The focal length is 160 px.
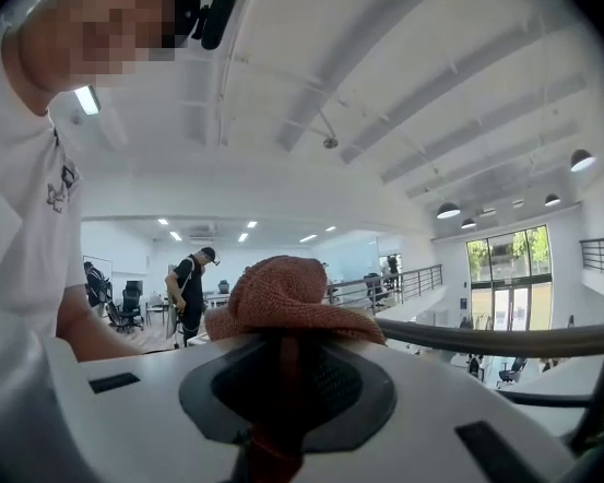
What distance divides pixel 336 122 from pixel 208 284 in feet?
22.753

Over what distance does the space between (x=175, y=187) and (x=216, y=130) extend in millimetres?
1054

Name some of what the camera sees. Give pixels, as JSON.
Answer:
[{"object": "cloth", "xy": [281, 296]}]

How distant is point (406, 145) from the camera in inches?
121.64

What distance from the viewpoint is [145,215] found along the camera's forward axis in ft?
5.839

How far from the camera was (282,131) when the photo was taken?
2.642 metres

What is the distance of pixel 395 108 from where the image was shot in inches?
91.38

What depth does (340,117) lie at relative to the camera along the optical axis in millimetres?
2505

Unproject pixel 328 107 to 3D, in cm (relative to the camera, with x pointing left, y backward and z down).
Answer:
(-45.4, -228.3, -217.8)

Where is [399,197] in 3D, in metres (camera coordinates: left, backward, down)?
(-3.078, -4.795, -1.410)

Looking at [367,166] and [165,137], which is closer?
[165,137]

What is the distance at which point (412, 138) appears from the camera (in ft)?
9.410

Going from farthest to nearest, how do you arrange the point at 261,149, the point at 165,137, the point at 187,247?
the point at 187,247 → the point at 261,149 → the point at 165,137

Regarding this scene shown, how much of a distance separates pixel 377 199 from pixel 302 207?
2.399 meters

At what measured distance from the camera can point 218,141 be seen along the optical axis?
2.241 metres

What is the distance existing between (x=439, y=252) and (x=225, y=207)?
8042 mm

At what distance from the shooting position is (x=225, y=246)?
6538 mm

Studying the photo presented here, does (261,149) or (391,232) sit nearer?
(261,149)
